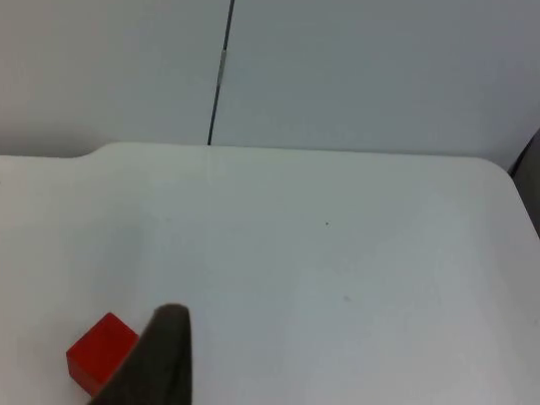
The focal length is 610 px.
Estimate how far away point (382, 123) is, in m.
0.72
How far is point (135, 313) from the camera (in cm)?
57.9
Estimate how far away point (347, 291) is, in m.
0.62
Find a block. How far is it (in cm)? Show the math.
Pixel: (102, 352)
Endpoints: (74, 379), (127, 326)
Size in the image = sqrt((127 - 74)^2 + (379 - 326)^2) = 75 px
True size: about 6.4 cm
Depth = focal length * true size / size in the image = 610 * 6.4 / 75 = 52.1 cm
